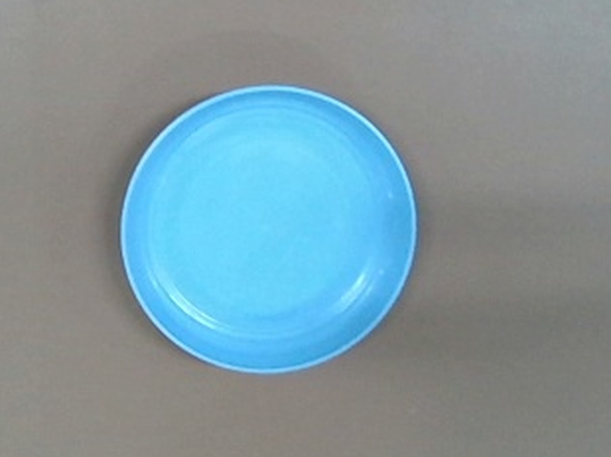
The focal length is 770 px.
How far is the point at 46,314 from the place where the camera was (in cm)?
52.3

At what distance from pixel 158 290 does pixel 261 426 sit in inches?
5.17

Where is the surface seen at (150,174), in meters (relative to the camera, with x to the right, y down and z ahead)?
(-0.103, -0.036, 0.501)

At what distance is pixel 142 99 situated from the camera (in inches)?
19.74

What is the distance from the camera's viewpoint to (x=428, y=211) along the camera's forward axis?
1.805ft

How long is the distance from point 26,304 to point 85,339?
49 millimetres

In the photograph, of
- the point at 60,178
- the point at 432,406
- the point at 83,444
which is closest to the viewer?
the point at 60,178

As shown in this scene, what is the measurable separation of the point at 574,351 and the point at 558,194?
121 mm

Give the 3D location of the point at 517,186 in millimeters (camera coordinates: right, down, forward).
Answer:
(148, -30, 557)

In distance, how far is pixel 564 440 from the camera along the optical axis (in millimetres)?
607

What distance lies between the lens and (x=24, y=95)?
19.23 inches

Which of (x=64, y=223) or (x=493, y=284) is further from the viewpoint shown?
(x=493, y=284)

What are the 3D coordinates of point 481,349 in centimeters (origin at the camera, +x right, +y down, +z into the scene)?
(12.8, 8.9, 58.0)

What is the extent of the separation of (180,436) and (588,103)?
1.230 ft

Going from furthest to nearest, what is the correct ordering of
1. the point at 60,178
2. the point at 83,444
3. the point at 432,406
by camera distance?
the point at 432,406, the point at 83,444, the point at 60,178

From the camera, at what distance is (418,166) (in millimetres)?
542

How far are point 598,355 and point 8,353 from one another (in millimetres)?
432

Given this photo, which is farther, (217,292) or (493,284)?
(493,284)

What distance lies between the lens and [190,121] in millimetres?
497

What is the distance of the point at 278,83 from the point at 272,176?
63 millimetres

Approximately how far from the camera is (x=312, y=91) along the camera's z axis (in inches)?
19.79

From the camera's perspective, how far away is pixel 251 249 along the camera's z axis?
20.94 inches

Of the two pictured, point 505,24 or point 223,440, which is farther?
point 223,440
